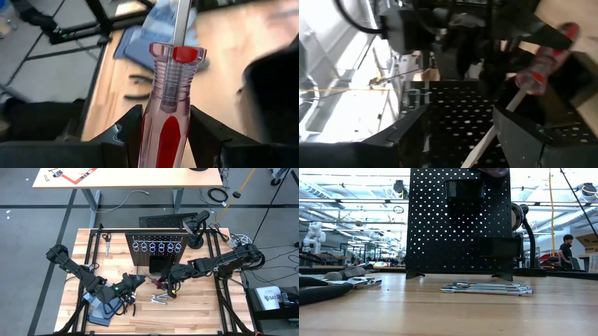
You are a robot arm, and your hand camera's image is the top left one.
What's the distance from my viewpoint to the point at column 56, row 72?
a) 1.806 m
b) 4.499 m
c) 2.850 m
a
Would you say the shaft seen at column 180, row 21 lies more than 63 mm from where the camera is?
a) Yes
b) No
a
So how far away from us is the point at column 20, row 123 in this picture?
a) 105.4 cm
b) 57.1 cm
b
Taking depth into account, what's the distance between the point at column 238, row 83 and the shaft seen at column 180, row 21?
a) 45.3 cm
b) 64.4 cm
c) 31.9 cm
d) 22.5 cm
c
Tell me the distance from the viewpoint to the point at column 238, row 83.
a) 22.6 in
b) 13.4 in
b
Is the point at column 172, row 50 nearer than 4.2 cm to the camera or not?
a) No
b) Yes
a
